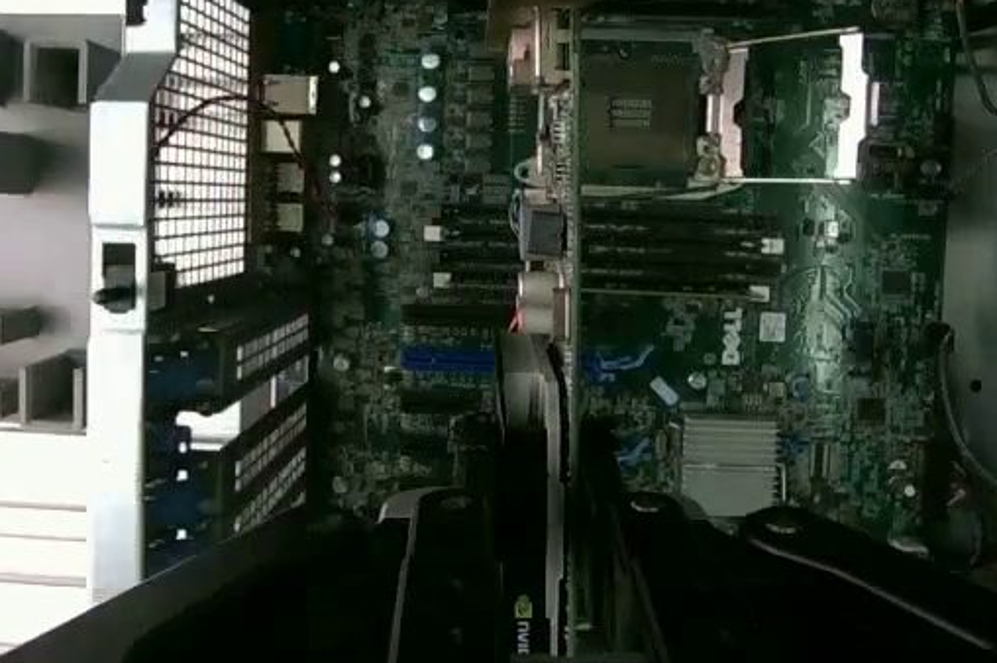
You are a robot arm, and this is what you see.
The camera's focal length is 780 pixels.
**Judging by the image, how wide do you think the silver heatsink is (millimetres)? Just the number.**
43

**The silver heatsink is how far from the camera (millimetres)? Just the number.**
346

